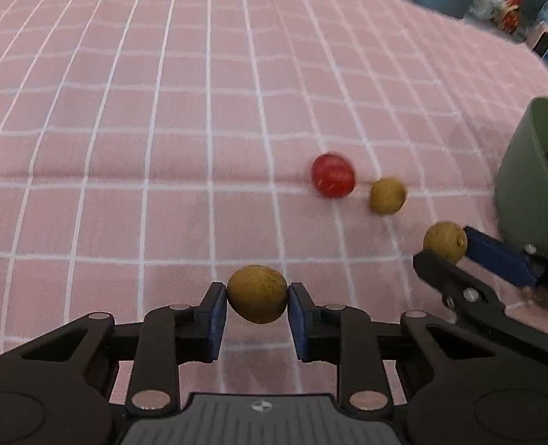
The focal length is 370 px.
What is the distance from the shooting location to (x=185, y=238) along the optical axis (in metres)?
0.20

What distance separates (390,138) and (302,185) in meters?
0.10

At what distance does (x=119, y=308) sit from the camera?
172 millimetres

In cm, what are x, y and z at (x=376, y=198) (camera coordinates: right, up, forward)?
(6.6, 1.5, 23.3)

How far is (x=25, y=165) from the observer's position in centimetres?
19.5

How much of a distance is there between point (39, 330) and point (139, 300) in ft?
0.19

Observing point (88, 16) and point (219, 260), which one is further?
point (88, 16)

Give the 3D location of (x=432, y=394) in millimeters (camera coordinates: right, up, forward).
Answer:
(30, -32, 59)

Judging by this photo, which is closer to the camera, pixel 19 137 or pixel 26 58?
pixel 19 137

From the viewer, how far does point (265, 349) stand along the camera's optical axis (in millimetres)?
181

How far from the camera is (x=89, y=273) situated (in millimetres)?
177

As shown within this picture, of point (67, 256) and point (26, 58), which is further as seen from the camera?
point (26, 58)

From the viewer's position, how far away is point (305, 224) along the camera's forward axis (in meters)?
0.22

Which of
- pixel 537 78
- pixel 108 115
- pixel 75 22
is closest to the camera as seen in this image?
pixel 108 115

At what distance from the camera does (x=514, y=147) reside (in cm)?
23.3

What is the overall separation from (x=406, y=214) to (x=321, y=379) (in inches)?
5.07

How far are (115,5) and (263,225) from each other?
0.28m

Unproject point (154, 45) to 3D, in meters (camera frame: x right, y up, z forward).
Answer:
(-0.102, 0.151, 0.279)

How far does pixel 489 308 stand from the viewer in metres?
0.14

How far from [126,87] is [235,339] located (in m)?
0.20

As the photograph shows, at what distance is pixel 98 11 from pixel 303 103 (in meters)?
0.23

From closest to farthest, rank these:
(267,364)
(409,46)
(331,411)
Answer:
1. (331,411)
2. (267,364)
3. (409,46)

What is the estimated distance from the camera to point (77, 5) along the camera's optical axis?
11.58 inches
